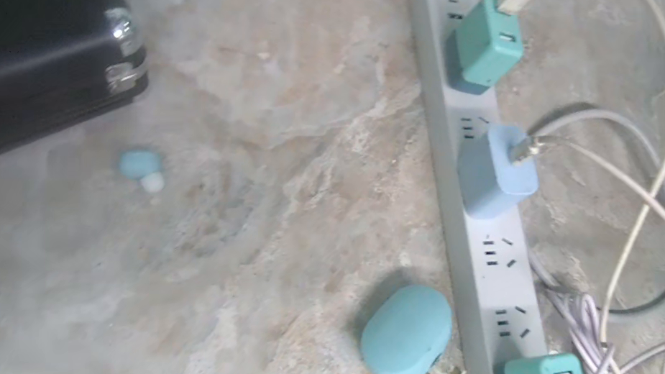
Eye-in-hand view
With columns numbered from the left edge, is the column shift that would bring the light blue charger at 495,170 to the centre positive or negative?
A) positive B) negative
Answer:
B
For someone facing the lens head-on, which arm, left or right, could reach the light blue charger at 495,170 without crossing their body?
A) right B) left
Answer:
B
